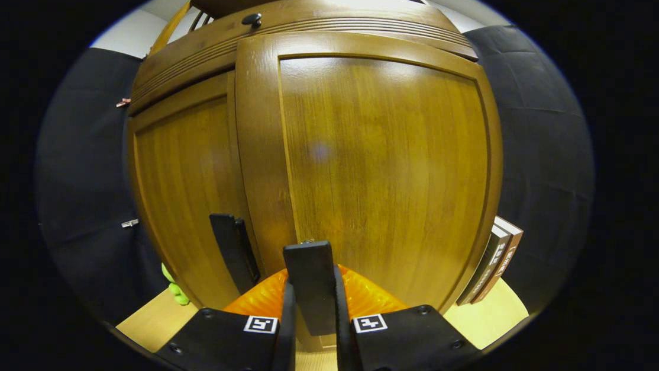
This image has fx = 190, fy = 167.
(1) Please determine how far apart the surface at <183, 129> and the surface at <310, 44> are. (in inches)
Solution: roughly 5.7 inches
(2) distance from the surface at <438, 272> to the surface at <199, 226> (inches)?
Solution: roughly 11.4 inches
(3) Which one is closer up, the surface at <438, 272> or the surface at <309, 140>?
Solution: the surface at <309, 140>
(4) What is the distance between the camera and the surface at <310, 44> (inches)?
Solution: roughly 4.3 inches
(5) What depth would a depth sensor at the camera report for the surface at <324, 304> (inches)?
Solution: roughly 4.3 inches
